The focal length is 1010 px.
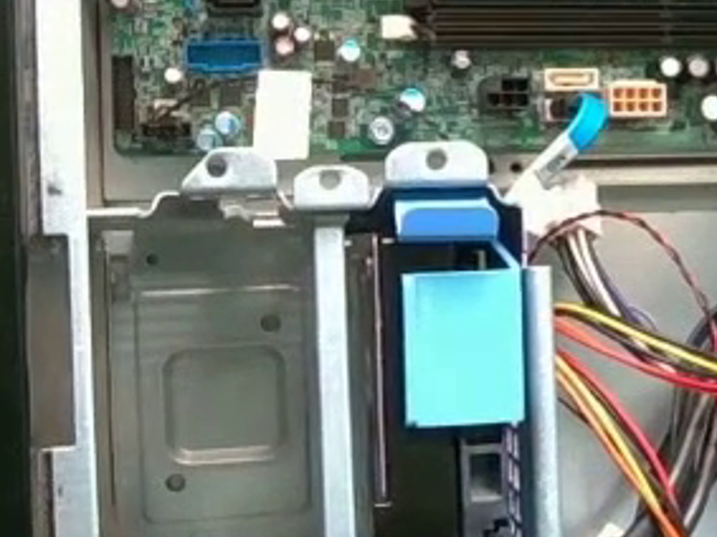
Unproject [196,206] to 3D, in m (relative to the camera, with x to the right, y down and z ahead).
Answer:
(-0.029, -0.011, 0.186)

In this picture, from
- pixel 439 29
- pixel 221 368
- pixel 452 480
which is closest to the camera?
pixel 452 480

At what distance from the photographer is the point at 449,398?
16.8 cm

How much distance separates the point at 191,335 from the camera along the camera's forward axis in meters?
0.318

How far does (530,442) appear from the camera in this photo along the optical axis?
176 millimetres

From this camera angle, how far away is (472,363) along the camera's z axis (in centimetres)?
16.8

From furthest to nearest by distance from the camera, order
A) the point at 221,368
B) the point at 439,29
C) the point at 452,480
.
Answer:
the point at 221,368 > the point at 439,29 > the point at 452,480

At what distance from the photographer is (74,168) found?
15.3 cm

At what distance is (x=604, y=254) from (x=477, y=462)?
16.4 cm

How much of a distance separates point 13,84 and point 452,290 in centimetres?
7.4

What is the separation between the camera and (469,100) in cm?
30.4

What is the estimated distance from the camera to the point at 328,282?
6.68 inches

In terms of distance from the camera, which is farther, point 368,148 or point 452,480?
point 368,148

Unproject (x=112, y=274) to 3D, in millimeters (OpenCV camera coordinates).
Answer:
(-74, 2, 315)

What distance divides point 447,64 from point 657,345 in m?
0.108

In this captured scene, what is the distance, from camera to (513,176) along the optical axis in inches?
12.46

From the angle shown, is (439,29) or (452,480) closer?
(452,480)

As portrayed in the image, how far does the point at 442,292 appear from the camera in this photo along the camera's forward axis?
0.549 ft

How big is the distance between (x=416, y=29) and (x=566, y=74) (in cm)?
4.9

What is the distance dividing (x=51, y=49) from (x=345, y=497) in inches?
3.36

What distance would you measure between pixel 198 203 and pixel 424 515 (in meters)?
0.068

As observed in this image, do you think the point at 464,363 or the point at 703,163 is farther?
the point at 703,163

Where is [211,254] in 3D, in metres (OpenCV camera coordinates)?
(-0.045, -0.004, 0.316)
